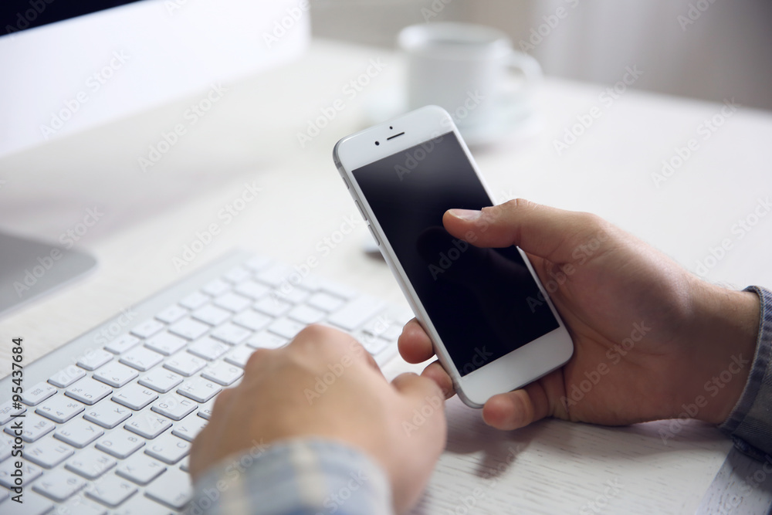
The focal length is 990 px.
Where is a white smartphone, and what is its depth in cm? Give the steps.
Position in the image: (446, 268)
Opposite edges: (377, 127), (525, 384)
Span in the image = √((525 - 377)² + (384 - 127)²) = 297 px
True span ≈ 13.6 cm
Distance = focal length × true span / span in the image = 990 × 13.6 / 297 = 45.3 cm
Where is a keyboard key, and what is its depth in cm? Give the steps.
Position in the image: (356, 313)
Opposite edges: (330, 323), (382, 301)
Span in the image = √((382 - 330)² + (323 - 301)²) = 56 px
True span ≈ 2.8 cm
Distance = focal length × true span / span in the image = 990 × 2.8 / 56 = 49.5 cm
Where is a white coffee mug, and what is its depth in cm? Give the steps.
Position in the image: (464, 70)
Opposite edges: (399, 45), (529, 86)
Span in the image = √((529 - 399)² + (86 - 45)²) = 136 px
True span ≈ 9.5 cm
Distance = focal length × true span / span in the image = 990 × 9.5 / 136 = 69.2 cm
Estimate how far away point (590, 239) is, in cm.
44.3
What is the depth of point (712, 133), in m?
0.718
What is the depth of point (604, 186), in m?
0.640
